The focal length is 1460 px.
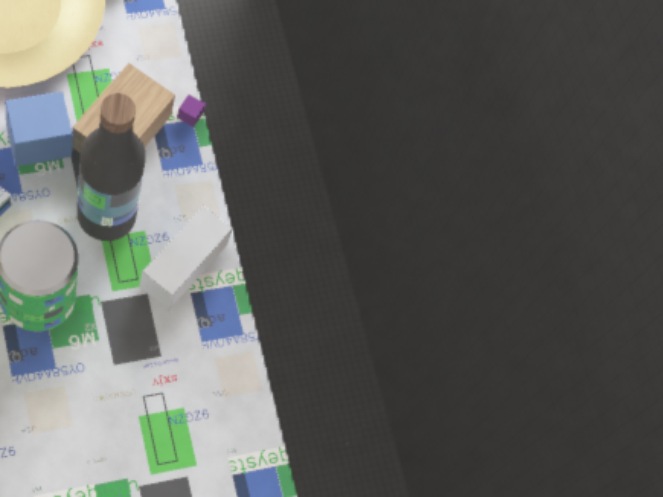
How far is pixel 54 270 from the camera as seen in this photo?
1.31 metres

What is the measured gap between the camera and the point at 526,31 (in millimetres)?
1483

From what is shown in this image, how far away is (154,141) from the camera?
1.50m

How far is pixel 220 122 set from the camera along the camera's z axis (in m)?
2.32

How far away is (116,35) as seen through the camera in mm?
1533

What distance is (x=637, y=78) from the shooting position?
127.8 centimetres

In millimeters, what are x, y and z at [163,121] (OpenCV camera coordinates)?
(-172, -131, 1495)

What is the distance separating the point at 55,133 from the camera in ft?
4.66

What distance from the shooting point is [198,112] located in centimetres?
149.4

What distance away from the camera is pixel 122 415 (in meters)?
1.38

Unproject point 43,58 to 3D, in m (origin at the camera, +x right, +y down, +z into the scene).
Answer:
(-0.297, -0.196, 1.495)
